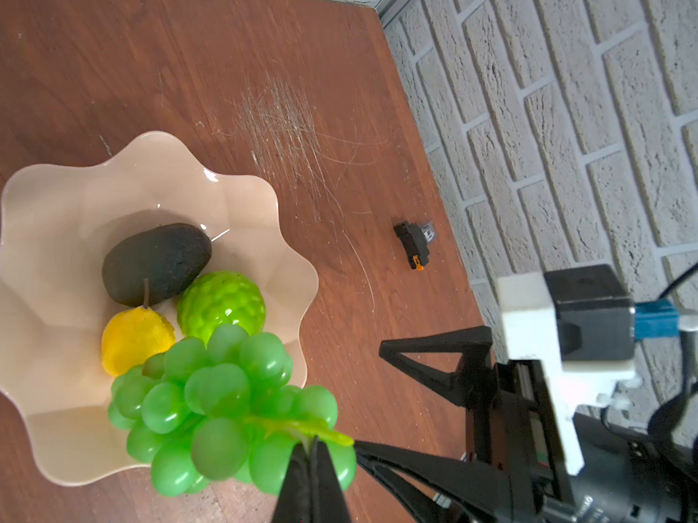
Seen from the camera, the small black connector @ (416, 238) lies at a depth of 0.521 m.
The distance separating the peach fruit bowl @ (13, 323) and the small black connector @ (416, 238) is roughly 0.474 m.
Pixel (460, 101) has a depth from the camera of 0.606 m.
Between pixel (468, 279) and the peach fruit bowl @ (13, 323), the more distant from the lens is pixel (468, 279).
The scene depth at pixel (97, 369) is 0.222 m.
The estimated distance from pixel (634, 138) to pixel (290, 335) is 0.528 m.
The distance between the camera and pixel (274, 79) comes out to 0.426 m.
